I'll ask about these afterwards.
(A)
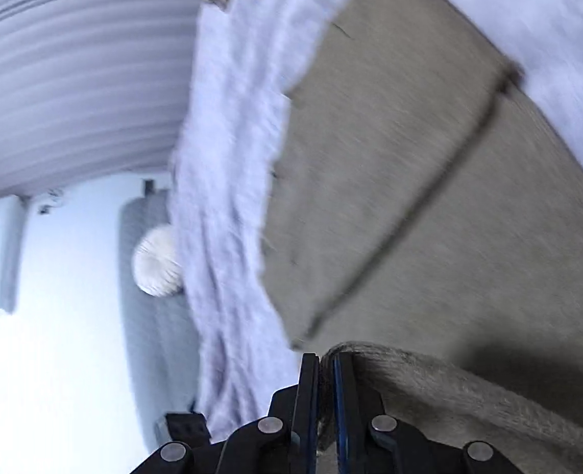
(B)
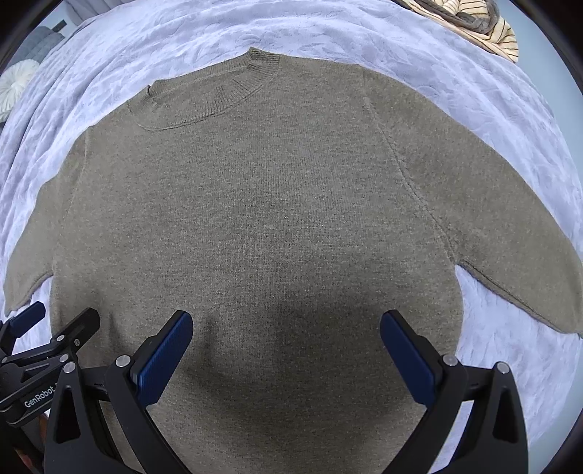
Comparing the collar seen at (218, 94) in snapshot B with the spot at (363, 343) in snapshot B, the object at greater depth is the collar seen at (218, 94) in snapshot B.
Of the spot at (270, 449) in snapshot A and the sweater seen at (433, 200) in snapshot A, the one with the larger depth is the sweater seen at (433, 200) in snapshot A.
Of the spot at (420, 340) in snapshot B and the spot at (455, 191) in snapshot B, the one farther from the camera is the spot at (455, 191) in snapshot B.
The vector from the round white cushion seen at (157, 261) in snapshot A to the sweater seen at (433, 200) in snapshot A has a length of 147 cm.
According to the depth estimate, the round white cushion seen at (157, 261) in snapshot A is 143 cm from the camera.
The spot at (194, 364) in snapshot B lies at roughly 14 cm from the camera.
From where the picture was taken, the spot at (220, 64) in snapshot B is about 18 cm away.
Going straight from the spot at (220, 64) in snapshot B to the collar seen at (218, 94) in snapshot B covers 5 cm.
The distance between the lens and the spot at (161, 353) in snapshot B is 8 cm.
